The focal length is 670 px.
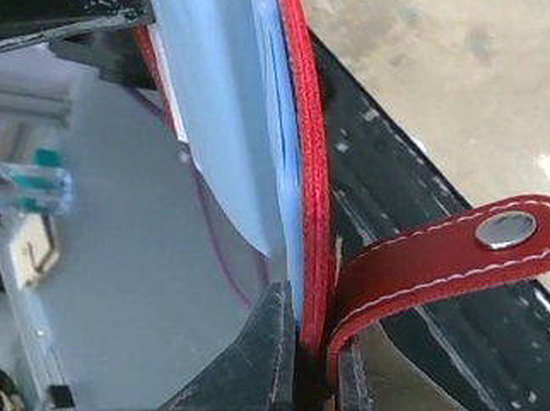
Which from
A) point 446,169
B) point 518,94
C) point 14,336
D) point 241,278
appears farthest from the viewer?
point 14,336

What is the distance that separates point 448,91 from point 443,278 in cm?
31.3

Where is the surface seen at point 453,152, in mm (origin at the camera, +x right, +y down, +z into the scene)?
(104, -31, 386)

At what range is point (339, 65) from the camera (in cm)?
46.3

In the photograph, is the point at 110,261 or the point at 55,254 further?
the point at 55,254

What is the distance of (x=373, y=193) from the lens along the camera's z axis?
0.429 metres

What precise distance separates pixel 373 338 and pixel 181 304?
1.659 ft

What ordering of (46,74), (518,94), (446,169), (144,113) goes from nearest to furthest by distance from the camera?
(518,94) → (446,169) → (144,113) → (46,74)

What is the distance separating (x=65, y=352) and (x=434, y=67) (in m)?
0.575

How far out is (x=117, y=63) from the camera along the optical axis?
438 mm

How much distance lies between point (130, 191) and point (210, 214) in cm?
14.9

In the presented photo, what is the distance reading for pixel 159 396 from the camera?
62.1cm

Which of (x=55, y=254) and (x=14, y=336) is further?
(x=14, y=336)

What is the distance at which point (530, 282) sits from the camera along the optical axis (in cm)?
34.2

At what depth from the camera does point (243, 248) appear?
0.530 metres

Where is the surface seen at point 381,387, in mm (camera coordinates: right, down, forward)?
(14, 24, 86)

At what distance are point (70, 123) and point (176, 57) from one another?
65.5cm

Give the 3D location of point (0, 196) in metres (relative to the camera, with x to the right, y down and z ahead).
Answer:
(-0.295, -0.009, 0.747)

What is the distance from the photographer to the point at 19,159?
2.920 ft

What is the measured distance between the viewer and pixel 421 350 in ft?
1.270

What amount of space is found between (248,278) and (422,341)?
6.90 inches

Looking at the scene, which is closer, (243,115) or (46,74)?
(243,115)

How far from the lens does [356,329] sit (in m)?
0.104
